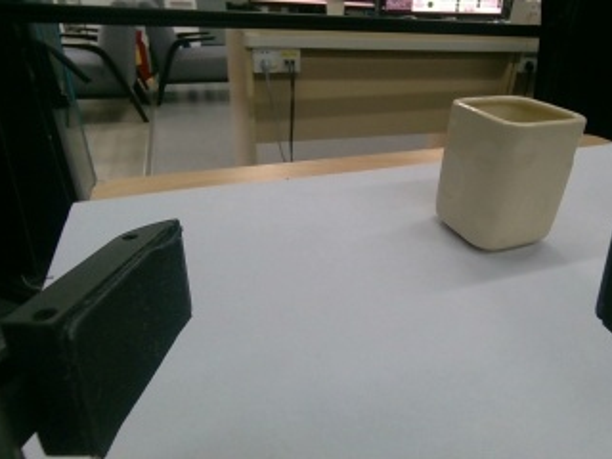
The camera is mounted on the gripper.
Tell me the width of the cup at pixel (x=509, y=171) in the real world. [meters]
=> 0.097 meters
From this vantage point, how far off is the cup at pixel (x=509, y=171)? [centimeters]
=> 29.9 centimeters
